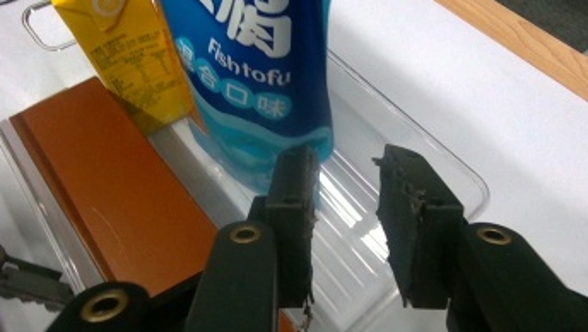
> Tell me how far into the scene the blue bag near (265, 59) sits, measured from the camera. Round it.
The camera is 5in from the blue bag near (265, 59).
> Judging from the image, how far is the spot at (542, 219) from the tray near (359, 199)? Round it.
About 5in, straight-line.
> If I'm looking through this camera, how far away is the spot at (375, 237)? Round it.
9in or so.
> Out of the spot at (393, 43) and the spot at (542, 219), which one is the farther away?
The spot at (393, 43) is more distant.
> The spot at (310, 327) nearer to the lens than the spot at (233, 262)? Answer yes or no.
no
> How far does the camera sit from the tray near (359, 199)? Round it.
It's 9in away.
> How far away does the spot at (332, 45) sit from the point where this was shot? Round it.
Depth: 12in.
